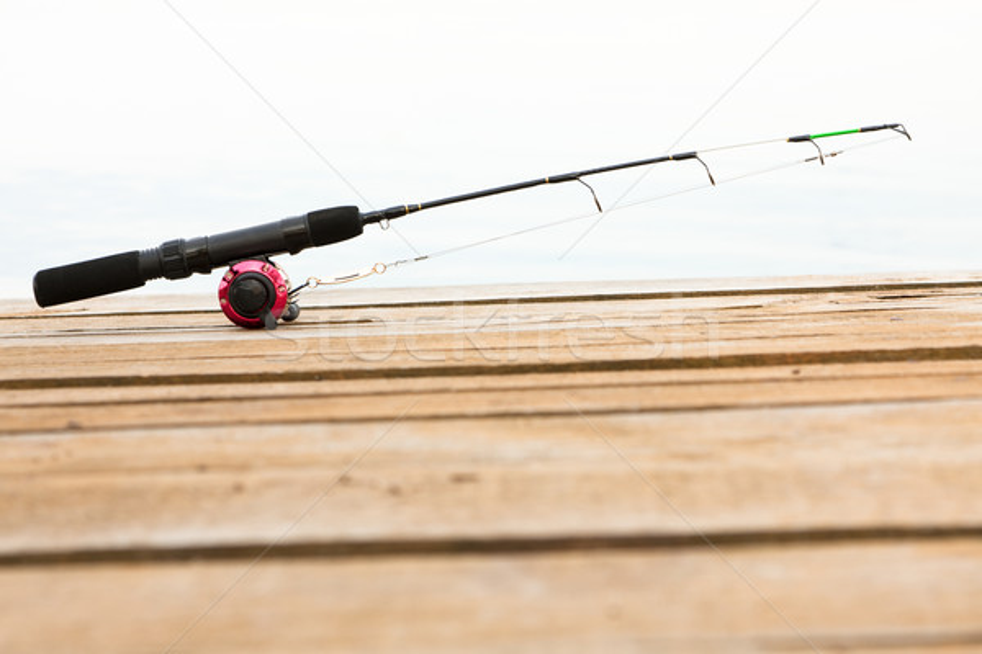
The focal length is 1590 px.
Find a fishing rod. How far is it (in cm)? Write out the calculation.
Position in the image: (295, 234)
Edges: (40, 300), (897, 123)
Size in the image = sqrt((897 - 40)^2 + (300 - 123)^2) = 875 px
Physical size ≈ 70.3 cm
Distance = focal length * physical size / size in the image = 1590 * 70.3 / 875 = 127.7 cm
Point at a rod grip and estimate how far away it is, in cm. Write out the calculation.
Position in the image: (89, 278)
Edges: (35, 291), (139, 268)
Size in the image = sqrt((139 - 35)^2 + (291 - 268)^2) = 107 px
Physical size ≈ 8.7 cm
Distance = focal length * physical size / size in the image = 1590 * 8.7 / 107 = 129.3 cm
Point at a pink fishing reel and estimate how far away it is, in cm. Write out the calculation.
Position in the image: (256, 295)
Edges: (221, 278), (298, 314)
Size in the image = sqrt((298 - 221)^2 + (314 - 278)^2) = 85 px
Physical size ≈ 6.6 cm
Distance = focal length * physical size / size in the image = 1590 * 6.6 / 85 = 123.5 cm
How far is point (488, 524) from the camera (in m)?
0.75
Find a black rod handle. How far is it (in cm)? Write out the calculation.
Position in the image: (195, 255)
Edges: (35, 291), (359, 219)
Size in the image = sqrt((359 - 35)^2 + (291 - 219)^2) = 332 px
Physical size ≈ 26.9 cm
Distance = focal length * physical size / size in the image = 1590 * 26.9 / 332 = 128.8 cm
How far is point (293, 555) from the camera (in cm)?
73.2
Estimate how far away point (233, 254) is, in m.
1.28
